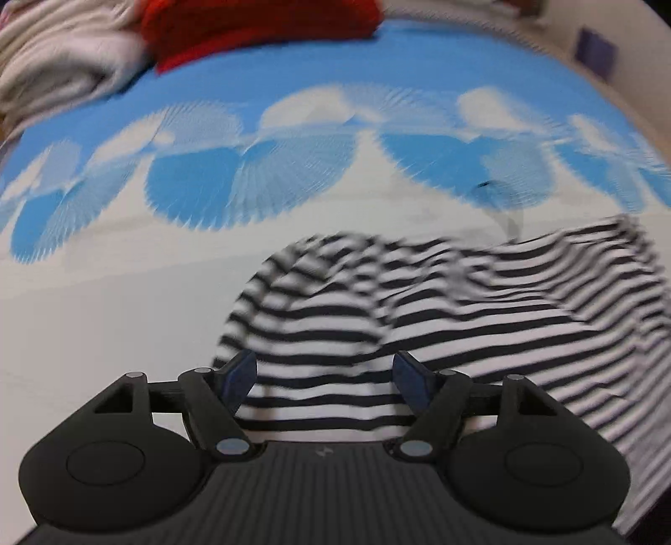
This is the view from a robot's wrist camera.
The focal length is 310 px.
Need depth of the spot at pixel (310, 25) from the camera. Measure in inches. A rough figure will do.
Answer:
21 inches
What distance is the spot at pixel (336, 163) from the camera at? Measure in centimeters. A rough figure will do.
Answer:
32 centimeters
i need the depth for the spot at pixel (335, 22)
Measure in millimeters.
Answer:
543 millimeters
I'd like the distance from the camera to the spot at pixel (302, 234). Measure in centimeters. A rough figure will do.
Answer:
27 centimeters
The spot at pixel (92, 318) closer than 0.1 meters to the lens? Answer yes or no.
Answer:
no
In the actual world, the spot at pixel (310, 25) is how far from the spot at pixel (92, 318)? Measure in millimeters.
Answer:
729 millimeters
